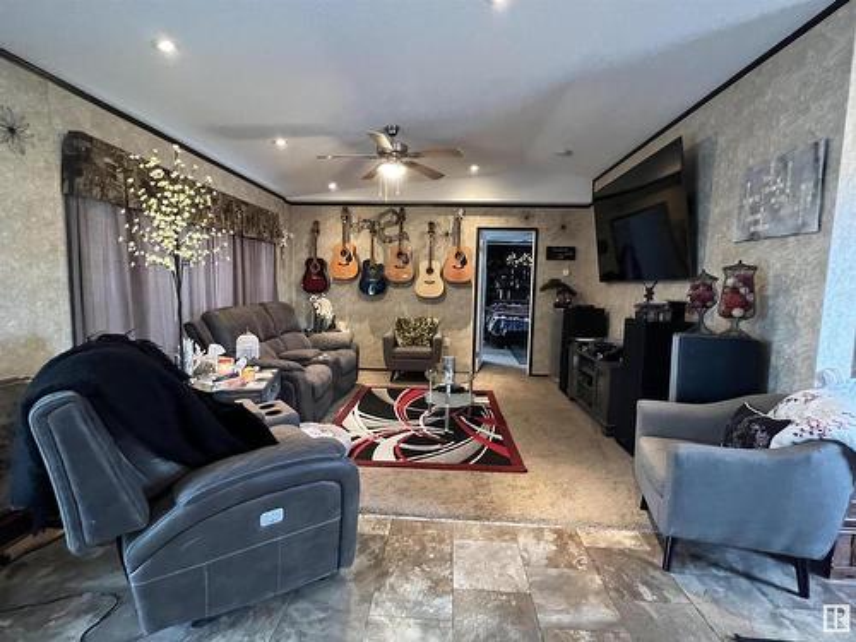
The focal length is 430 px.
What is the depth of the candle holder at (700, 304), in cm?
261.0
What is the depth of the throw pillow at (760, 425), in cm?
196.5
